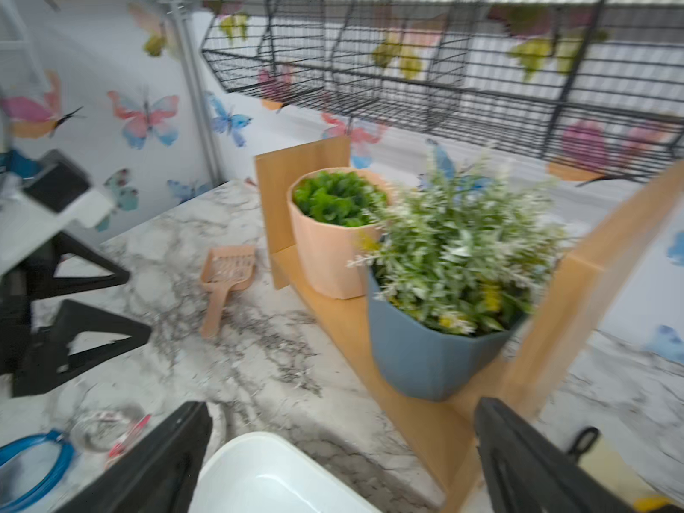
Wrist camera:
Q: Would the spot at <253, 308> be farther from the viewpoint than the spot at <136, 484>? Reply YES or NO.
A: YES
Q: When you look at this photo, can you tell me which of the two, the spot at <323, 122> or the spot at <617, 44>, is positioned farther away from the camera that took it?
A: spot at <323, 122>
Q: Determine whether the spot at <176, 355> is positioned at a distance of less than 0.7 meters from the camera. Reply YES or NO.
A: YES
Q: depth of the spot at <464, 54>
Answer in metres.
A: 0.386
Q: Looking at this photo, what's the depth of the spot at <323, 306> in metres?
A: 0.373
